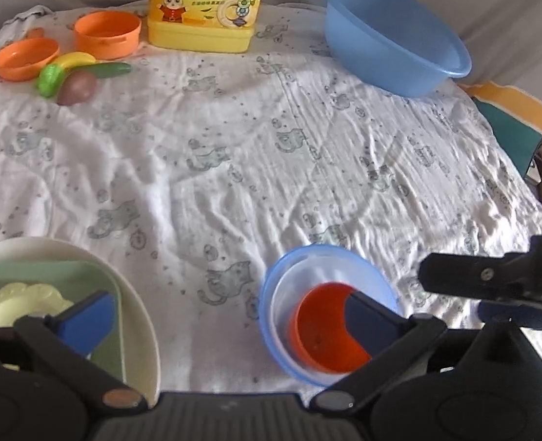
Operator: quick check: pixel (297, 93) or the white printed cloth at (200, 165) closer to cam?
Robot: the white printed cloth at (200, 165)
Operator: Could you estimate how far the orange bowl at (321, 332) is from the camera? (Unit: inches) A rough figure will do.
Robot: 10in
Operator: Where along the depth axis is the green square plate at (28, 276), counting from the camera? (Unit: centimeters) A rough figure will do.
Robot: 22cm
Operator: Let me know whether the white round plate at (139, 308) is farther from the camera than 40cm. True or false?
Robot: false
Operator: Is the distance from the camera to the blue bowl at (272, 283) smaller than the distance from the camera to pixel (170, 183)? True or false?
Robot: true
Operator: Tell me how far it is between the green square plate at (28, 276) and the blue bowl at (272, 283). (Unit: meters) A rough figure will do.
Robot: 0.18m
